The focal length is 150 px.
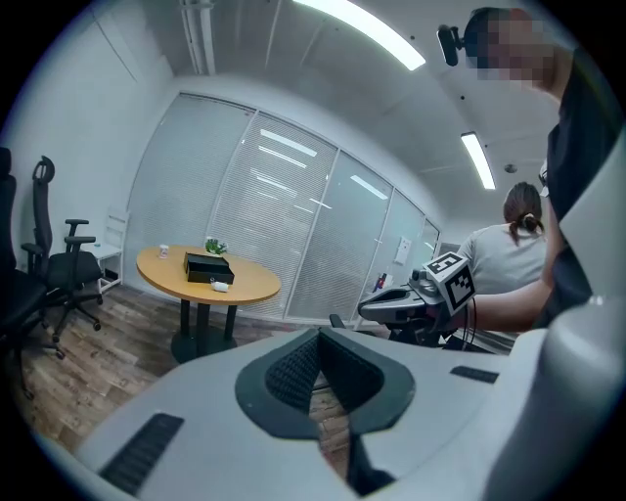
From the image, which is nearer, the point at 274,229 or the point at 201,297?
the point at 201,297

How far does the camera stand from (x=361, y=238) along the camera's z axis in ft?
6.605

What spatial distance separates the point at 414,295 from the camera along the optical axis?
21.4 centimetres

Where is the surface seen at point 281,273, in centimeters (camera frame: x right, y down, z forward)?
(-39.5, 25.3, 169.4)

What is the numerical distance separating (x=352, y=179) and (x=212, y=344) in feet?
7.854

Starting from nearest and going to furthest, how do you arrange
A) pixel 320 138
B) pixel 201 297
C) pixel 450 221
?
1. pixel 201 297
2. pixel 320 138
3. pixel 450 221

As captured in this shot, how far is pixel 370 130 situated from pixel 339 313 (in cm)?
285.0

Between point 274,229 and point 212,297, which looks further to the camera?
point 274,229

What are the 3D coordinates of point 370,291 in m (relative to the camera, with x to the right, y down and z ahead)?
(0.897, 0.636, 2.265)

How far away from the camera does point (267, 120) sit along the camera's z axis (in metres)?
1.313

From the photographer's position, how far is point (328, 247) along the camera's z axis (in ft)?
6.069

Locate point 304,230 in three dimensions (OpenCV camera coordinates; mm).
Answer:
(-119, -252, 1705)

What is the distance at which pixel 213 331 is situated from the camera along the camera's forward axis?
1.163 meters

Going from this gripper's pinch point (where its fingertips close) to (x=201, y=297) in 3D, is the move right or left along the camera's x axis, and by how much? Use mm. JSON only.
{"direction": "left", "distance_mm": 472}

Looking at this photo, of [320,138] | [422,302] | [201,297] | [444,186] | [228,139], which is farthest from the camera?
[444,186]

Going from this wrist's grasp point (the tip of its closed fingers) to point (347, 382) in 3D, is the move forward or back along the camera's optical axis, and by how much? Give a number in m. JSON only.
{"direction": "back", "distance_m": 0.038}

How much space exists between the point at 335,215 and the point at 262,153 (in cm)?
111.5

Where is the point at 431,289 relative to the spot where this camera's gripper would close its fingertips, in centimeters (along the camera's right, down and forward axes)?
(17.4, 0.5, 8.1)

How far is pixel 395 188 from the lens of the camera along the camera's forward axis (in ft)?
6.895

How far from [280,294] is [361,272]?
1196mm

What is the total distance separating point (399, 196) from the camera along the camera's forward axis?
85.58 inches

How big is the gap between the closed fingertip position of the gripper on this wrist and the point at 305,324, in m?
2.039

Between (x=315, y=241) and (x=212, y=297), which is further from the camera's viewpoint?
(x=315, y=241)

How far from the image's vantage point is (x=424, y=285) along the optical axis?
0.683 feet

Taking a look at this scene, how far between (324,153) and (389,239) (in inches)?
63.49

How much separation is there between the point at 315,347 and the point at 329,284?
190.7 centimetres

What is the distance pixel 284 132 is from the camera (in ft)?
4.633
